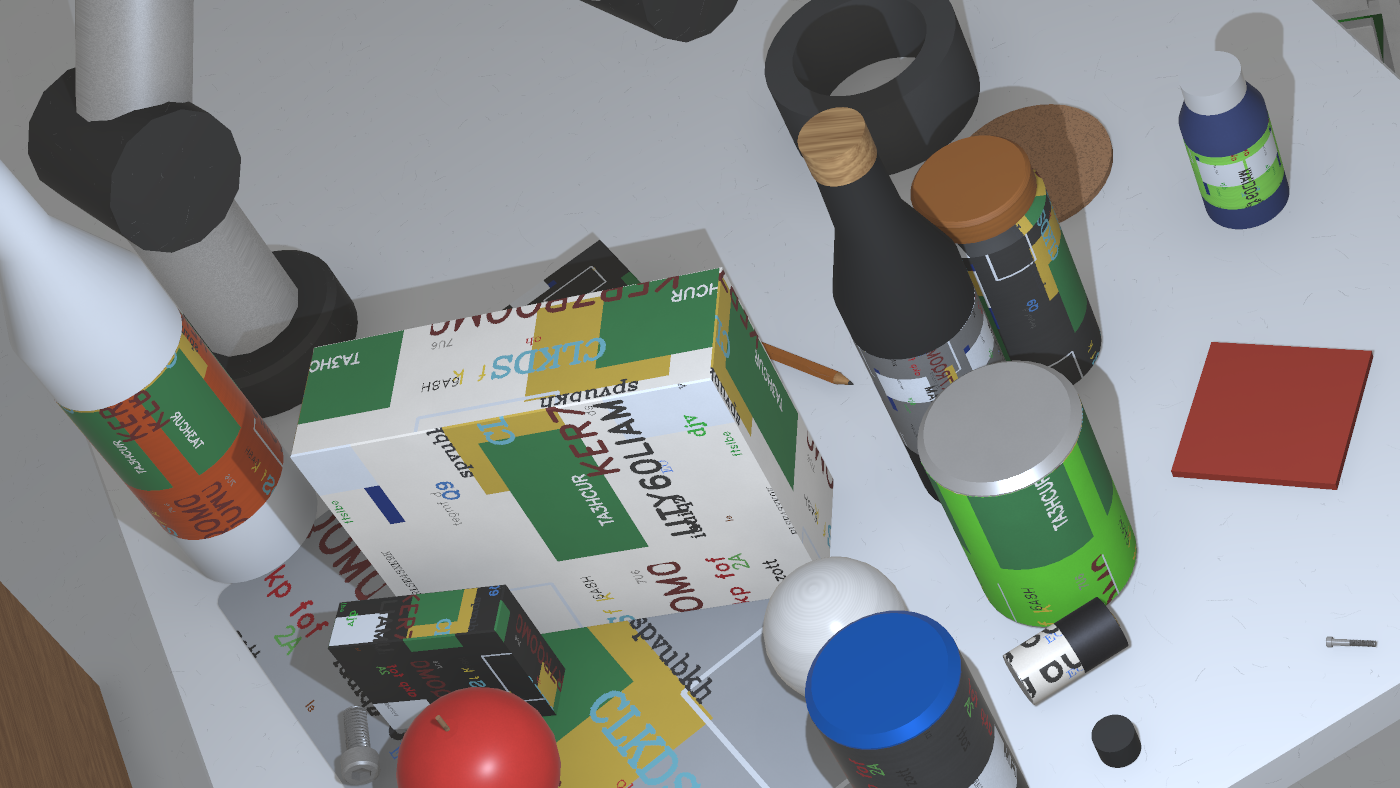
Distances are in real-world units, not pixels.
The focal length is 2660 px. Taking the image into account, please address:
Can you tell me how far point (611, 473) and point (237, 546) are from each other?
0.900 ft

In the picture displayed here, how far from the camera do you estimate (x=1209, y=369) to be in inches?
49.95

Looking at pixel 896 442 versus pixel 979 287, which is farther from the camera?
pixel 896 442

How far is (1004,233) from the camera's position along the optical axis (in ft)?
3.99

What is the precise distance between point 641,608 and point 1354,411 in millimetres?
350

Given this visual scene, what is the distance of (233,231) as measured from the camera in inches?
56.46

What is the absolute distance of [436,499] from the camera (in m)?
1.24

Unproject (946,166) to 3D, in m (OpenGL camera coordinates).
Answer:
(0.114, 0.105, -1.234)

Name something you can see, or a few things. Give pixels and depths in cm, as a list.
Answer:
- battery [1065,650]: 117.4 cm
- bolt [358,749]: 128.8 cm

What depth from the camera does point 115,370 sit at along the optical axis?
129.3cm

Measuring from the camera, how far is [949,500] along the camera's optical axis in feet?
3.79

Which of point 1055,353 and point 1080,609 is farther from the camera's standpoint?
point 1055,353

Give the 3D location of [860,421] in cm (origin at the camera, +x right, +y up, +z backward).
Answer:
(8.0, -1.4, -133.3)

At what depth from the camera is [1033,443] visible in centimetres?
114.0

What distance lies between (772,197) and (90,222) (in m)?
0.47

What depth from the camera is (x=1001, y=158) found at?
4.016 feet

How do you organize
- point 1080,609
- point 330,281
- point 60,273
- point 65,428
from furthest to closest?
1. point 65,428
2. point 330,281
3. point 60,273
4. point 1080,609

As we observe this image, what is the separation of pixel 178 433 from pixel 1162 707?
0.51 meters
